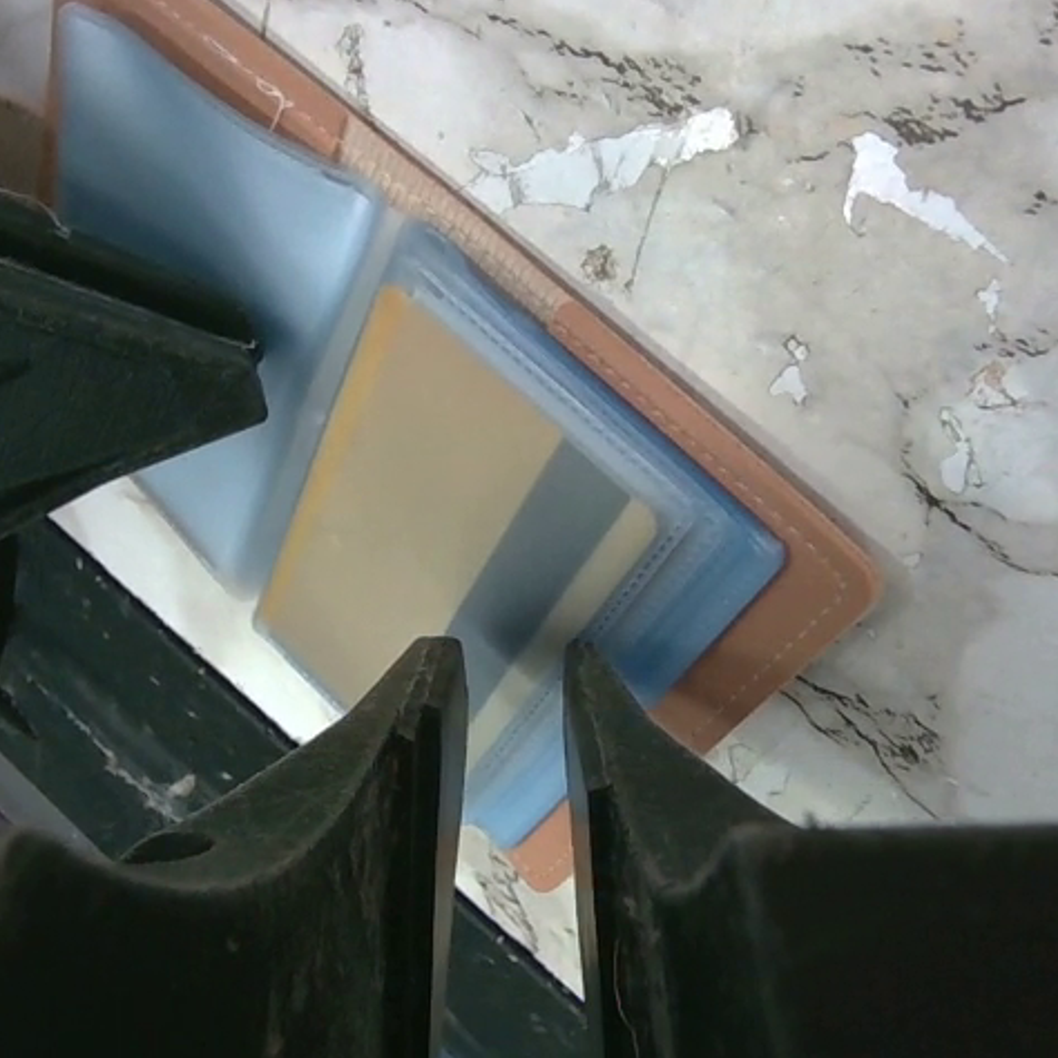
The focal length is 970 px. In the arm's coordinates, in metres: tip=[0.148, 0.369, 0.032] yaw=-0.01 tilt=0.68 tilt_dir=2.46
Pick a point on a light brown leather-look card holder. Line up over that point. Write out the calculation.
Light brown leather-look card holder: at (820, 597)
Going straight down, the gripper lands at: (558, 620)
Gap right in the image ≈ 0.041 m
Gap up in the image ≈ 0.014 m
Image right, in the arm's axes = (cos(yaw), sin(yaw)) = (cos(-0.01), sin(-0.01)) = (1.000, -0.010)
Image up, in the arm's axes = (-sin(yaw), cos(yaw)) = (0.010, 1.000)
Move = gap right × image right + gap up × image up = 0.041 × (1.000, -0.010) + 0.014 × (0.010, 1.000) = (0.041, 0.014) m
New position = tip + move = (0.148, 0.369) + (0.041, 0.014) = (0.189, 0.383) m
Length of the move = √(0.041² + 0.014²) = 0.043 m
Already lined up (within 0.02 m)? 0.043 ≥ 0.02, so no
